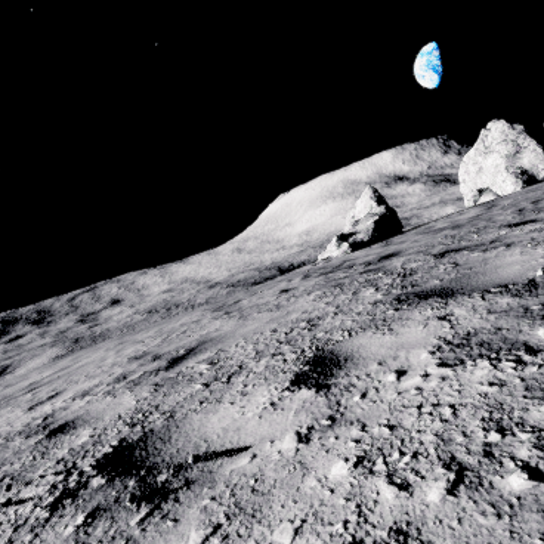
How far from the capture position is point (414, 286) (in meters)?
3.83

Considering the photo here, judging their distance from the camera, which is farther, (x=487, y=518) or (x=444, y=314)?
(x=444, y=314)

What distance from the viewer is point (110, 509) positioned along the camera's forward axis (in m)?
1.87

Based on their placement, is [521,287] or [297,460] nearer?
[297,460]

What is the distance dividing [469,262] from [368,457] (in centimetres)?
299

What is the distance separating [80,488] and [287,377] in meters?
1.09

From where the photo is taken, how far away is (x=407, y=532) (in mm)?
1088

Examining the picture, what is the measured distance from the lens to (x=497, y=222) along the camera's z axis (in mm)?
6593

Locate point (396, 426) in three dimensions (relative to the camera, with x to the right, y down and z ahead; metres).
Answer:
(0.43, 0.52, 1.59)

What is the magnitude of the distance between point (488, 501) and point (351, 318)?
2393 millimetres

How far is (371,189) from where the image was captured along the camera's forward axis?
3748 cm

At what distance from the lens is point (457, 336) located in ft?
7.23

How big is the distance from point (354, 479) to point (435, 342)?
3.45ft

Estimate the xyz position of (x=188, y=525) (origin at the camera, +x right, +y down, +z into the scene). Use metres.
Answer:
(-0.25, 0.79, 1.53)

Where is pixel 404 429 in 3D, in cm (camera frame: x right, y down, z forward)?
(44, 52, 155)

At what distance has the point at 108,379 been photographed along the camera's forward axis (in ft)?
17.1

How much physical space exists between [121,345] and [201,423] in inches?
328

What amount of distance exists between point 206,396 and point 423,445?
1.74m

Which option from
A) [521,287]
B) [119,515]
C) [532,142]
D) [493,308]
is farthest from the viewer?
[532,142]

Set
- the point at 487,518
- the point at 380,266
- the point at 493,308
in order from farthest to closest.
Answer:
1. the point at 380,266
2. the point at 493,308
3. the point at 487,518

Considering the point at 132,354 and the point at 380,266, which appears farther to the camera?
the point at 132,354

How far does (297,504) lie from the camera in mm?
1388

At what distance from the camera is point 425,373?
76.1 inches
